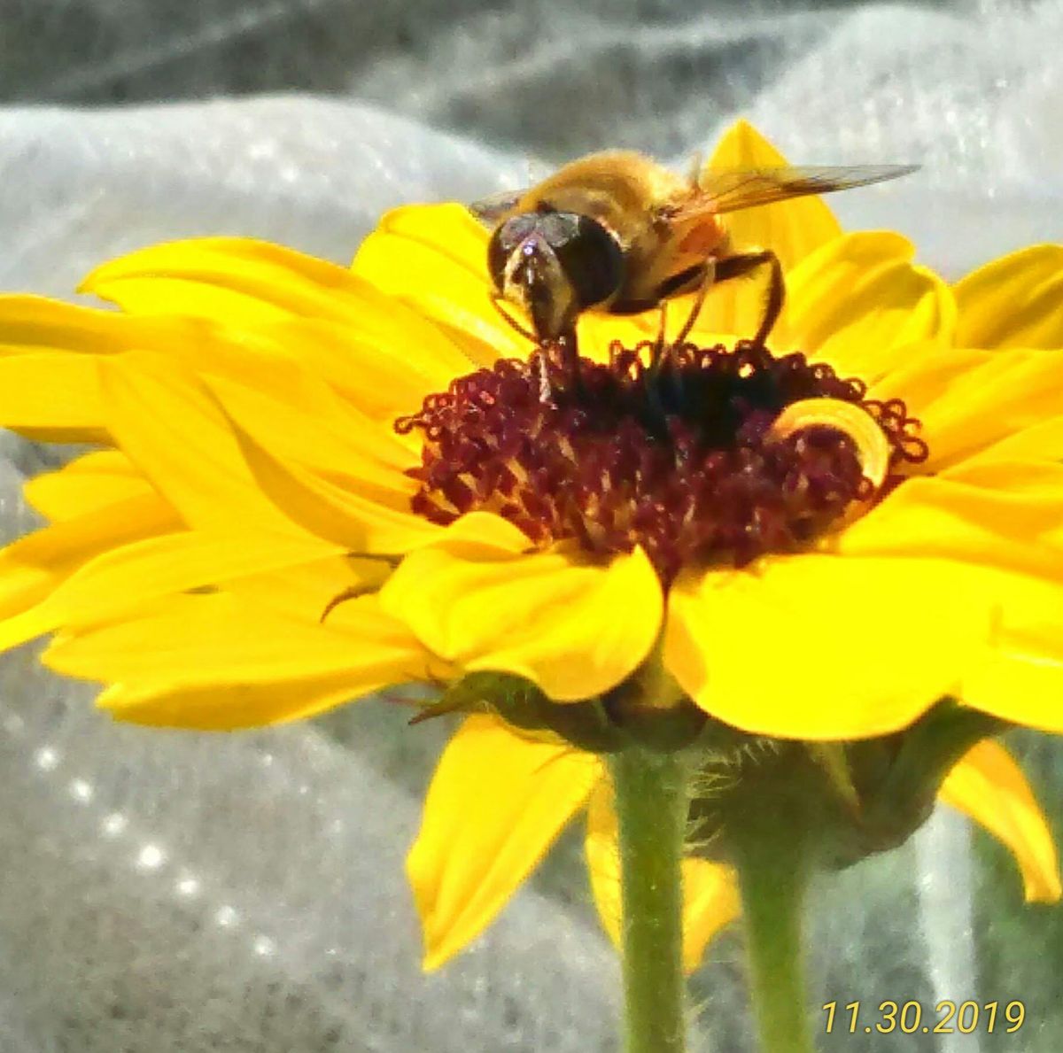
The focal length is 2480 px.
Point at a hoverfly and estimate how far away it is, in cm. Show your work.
Pixel: (637, 237)
Edge pixels: (487, 262), (914, 166)
Size in pixels = sqrt((914 - 487)^2 + (262 - 166)^2) = 438 px
Physical size: about 1.5 cm
Depth = focal length * physical size / size in pixels = 2480 * 1.5 / 438 = 8.5 cm
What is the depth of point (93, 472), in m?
0.077
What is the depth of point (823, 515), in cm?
7.7
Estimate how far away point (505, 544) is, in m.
0.072
